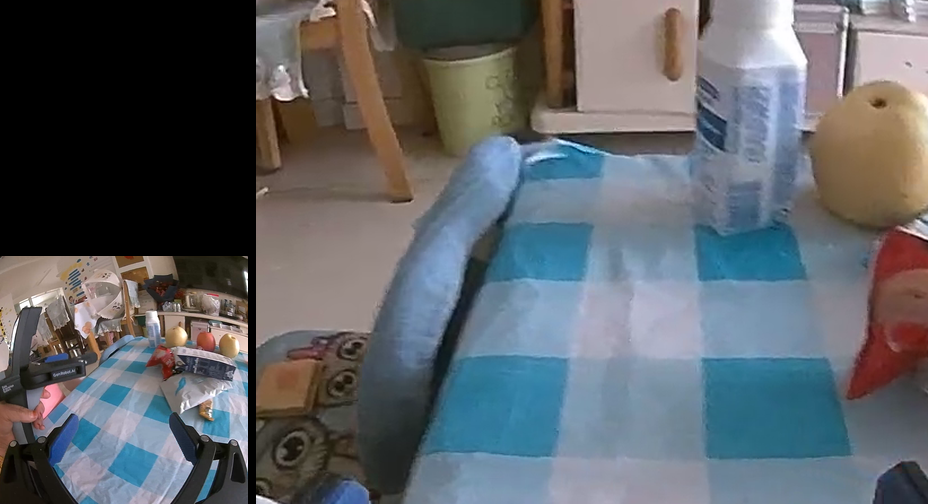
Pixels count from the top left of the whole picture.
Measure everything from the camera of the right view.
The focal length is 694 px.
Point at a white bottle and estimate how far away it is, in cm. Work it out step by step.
Location: (749, 107)
Edge pixels: (695, 102), (804, 109)
Size in the image = √((804 - 695)² + (109 - 102)²) = 109 px
Actual size ≈ 5.7 cm
Distance from the camera = focal length × actual size / size in the image = 694 × 5.7 / 109 = 36.3 cm
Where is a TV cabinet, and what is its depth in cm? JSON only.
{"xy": [857, 50], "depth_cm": 126.6}
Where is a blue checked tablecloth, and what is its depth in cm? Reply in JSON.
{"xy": [631, 411], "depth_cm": 27.2}
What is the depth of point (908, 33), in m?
1.25
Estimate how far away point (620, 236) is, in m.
0.38
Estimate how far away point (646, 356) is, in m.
0.30
